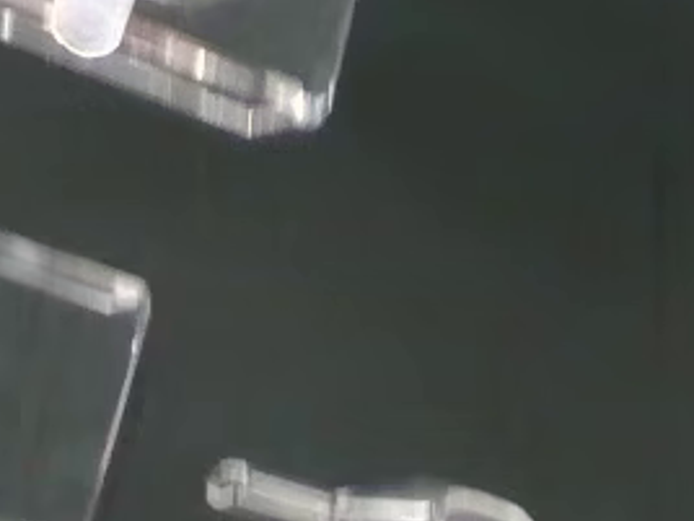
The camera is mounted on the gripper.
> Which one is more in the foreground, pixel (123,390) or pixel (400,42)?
Pixel (123,390), by the look of it.
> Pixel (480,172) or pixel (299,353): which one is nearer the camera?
Pixel (299,353) is nearer the lens.
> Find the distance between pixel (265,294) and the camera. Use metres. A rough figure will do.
0.50 m from the camera.
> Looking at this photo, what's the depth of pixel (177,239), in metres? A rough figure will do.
0.50 m, roughly.
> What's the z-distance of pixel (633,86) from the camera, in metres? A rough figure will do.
Pixel (633,86) sits about 0.63 m away.
